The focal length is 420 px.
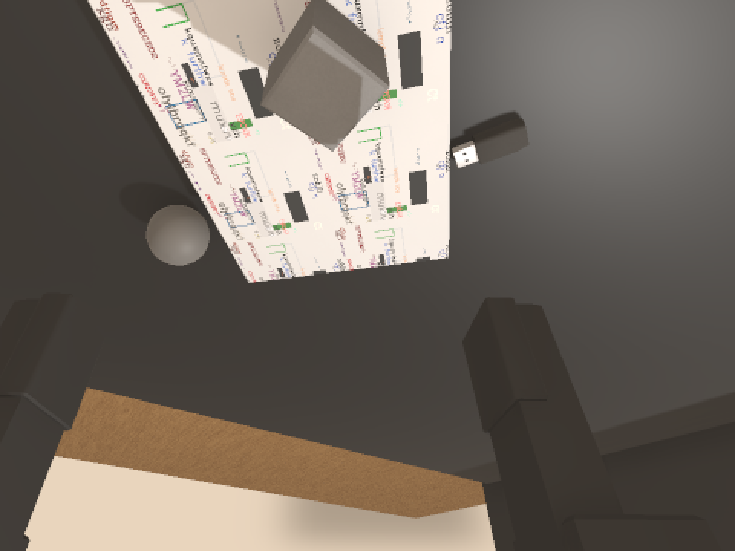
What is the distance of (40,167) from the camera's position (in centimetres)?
24.3

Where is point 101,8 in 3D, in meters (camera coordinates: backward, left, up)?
(-0.132, 0.089, 0.089)

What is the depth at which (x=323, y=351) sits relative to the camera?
0.43m

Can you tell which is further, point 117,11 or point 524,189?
point 524,189

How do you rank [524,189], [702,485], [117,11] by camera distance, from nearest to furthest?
[117,11] < [524,189] < [702,485]

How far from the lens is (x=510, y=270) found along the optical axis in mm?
343

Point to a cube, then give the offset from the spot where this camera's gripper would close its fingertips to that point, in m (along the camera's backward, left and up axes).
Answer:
[325,75], offset (-0.012, -0.011, 0.072)

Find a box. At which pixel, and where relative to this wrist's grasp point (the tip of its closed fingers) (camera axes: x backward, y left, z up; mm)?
(273, 164), offset (-69, 18, 61)

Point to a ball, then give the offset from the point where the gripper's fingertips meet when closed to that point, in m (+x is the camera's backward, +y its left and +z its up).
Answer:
(178,234), offset (-0.134, 0.093, 0.037)

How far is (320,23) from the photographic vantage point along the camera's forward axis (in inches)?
4.78

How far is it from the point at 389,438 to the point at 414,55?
1.903 feet

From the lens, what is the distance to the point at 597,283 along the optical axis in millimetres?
362

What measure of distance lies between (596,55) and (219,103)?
0.18 meters

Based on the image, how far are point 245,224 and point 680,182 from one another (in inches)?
10.47

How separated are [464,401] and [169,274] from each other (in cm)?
38.2

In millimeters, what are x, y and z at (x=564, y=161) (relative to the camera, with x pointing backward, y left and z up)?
(-266, -115, 68)

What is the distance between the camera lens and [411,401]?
53.4cm

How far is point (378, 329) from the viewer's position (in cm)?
40.3

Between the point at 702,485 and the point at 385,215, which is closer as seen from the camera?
the point at 385,215

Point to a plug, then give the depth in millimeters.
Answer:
(492, 143), 241 millimeters

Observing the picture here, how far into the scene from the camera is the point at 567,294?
371mm
